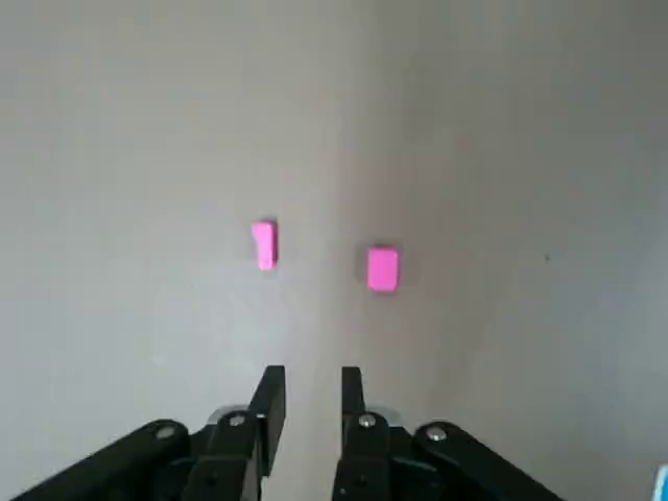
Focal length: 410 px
the small pink block at (383, 258) how wide
(Unit: inches) No need to be exact.
-> 1 in
In this picture, how far from the camera is the small pink block at (383, 258)?
[A] 9 in
[B] 13 in
-> [B]
